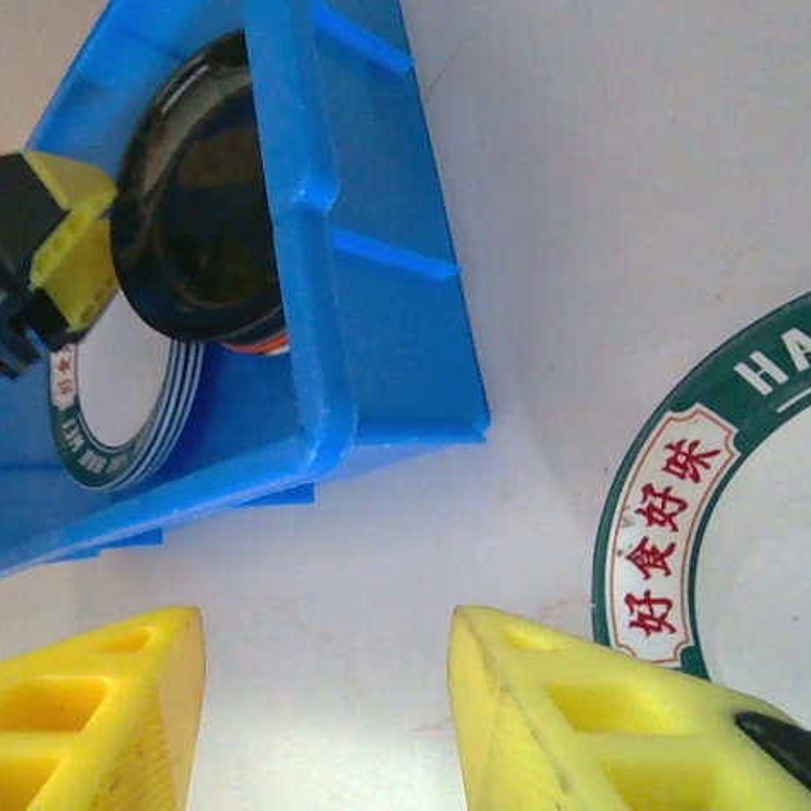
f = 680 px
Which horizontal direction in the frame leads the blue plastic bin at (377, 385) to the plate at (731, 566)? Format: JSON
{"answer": "right"}
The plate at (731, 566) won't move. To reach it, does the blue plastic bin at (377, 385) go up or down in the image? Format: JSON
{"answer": "down"}
